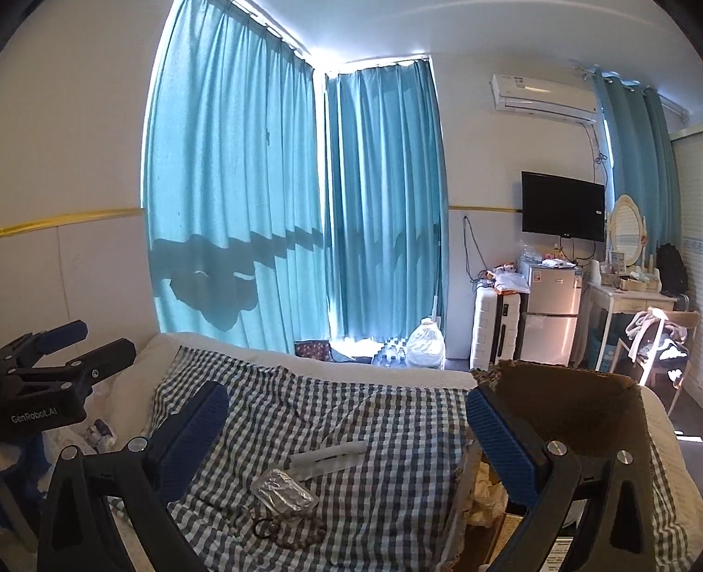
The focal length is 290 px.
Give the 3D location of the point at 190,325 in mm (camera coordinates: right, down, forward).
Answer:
(-666, 158, 1047)

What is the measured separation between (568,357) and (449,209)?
54.03 inches

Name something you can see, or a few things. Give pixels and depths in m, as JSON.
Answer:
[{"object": "torn brown cardboard box", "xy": [577, 408], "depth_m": 0.275}]

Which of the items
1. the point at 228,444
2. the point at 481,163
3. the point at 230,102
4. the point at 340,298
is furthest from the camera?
the point at 340,298

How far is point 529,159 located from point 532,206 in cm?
37.7

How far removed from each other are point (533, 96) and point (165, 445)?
240.1 cm

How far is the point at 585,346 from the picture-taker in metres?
1.66

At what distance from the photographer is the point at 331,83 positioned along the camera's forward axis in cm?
204.5

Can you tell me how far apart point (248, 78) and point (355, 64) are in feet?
4.00

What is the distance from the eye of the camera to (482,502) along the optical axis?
228mm

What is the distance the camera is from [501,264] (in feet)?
6.17

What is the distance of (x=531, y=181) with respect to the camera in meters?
1.64

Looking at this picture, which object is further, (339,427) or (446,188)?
(446,188)

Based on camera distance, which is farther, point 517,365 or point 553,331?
point 553,331

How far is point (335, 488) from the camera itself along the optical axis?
349 millimetres

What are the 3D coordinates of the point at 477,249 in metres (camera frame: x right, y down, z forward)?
(0.921, -0.277, 1.956)

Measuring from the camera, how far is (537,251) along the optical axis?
1765 millimetres

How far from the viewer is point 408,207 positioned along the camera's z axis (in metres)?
2.12
